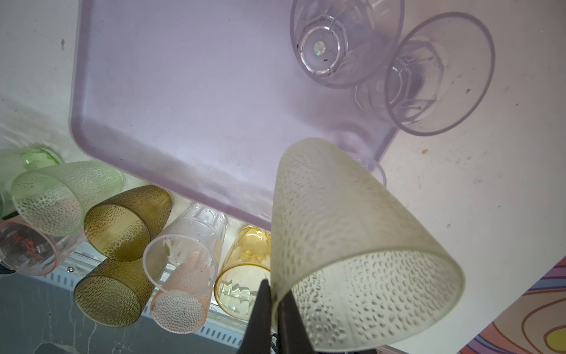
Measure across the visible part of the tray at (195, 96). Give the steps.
Physical size: about 36.8 cm
Edge pixels: (70, 114), (363, 114)
Size in pixels = 363 - 70 = 293 px
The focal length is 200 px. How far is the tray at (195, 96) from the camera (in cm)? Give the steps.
Depth = focal length * physical size / size in pixels = 200 * 36.8 / 293 = 25.1 cm
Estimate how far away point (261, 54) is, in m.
0.230
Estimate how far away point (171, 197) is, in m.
0.292
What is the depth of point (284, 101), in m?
0.246
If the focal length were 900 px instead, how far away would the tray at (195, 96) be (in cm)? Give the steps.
Depth = focal length * physical size / size in pixels = 900 * 36.8 / 293 = 113.0 cm
